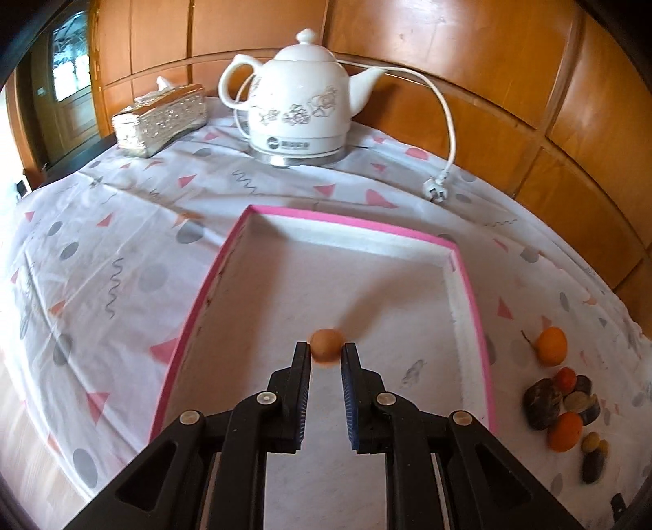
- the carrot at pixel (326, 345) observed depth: 12.8 cm
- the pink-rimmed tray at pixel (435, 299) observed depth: 19.5 cm
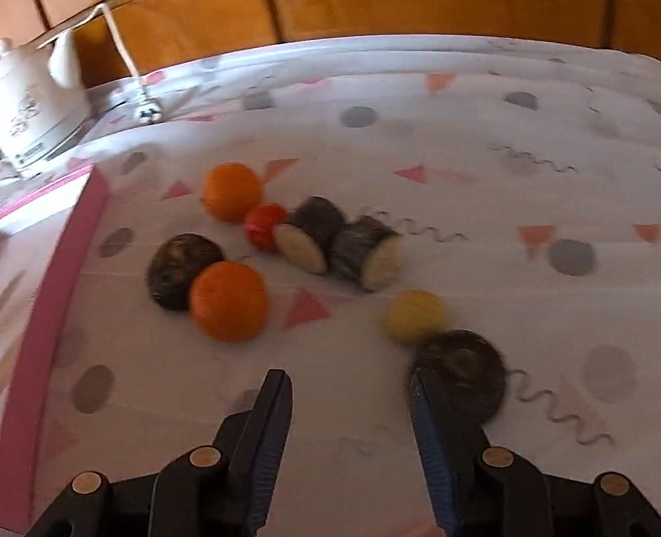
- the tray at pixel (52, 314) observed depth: 21.6 cm
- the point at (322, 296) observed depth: 21.2 cm
